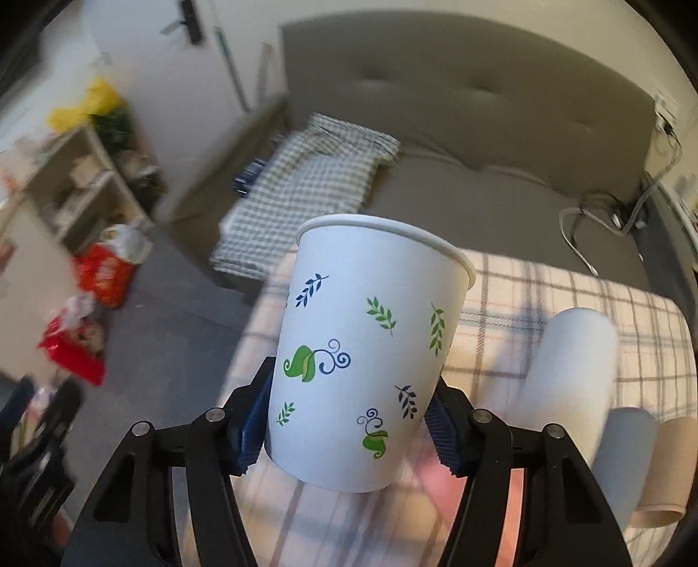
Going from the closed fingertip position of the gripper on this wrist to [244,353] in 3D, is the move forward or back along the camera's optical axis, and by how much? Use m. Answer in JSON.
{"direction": "forward", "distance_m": 0.075}

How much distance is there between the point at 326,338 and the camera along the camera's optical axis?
76 mm

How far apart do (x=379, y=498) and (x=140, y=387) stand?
993 millimetres

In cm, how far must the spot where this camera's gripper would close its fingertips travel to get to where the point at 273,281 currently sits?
13.8

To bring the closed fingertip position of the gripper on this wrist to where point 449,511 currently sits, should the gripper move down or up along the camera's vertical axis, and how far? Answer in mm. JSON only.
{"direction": "down", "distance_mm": 77}

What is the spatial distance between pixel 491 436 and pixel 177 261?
1270 mm

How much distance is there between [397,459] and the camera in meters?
0.08

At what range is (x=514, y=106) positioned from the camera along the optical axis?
46.3 cm

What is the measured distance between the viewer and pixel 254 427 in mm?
75

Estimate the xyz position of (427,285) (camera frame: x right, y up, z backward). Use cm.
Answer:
(2.3, 0.2, -7.7)

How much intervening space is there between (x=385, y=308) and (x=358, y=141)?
2.295ft

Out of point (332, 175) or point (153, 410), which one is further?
point (153, 410)

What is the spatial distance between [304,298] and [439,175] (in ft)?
2.19

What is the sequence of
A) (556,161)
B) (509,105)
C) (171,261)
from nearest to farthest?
(509,105) < (556,161) < (171,261)

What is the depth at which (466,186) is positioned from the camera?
59.1cm

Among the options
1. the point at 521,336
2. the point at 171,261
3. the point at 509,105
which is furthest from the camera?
the point at 171,261

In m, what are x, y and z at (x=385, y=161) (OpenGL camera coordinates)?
(0.094, 0.338, -0.630)

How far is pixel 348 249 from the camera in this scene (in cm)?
7.7

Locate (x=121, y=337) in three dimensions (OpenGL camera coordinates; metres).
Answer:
(-0.977, -0.191, -0.839)

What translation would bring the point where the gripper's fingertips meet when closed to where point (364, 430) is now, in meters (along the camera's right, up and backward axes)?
(0.003, -0.005, 0.056)

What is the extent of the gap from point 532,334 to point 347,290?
19.1 centimetres

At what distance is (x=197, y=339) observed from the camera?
80.1 centimetres

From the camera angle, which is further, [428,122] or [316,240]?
[428,122]

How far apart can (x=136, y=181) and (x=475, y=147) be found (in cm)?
176.0

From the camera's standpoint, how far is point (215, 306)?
2.823ft

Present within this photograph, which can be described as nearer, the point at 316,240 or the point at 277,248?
the point at 316,240

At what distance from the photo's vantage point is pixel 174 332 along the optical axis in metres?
0.83
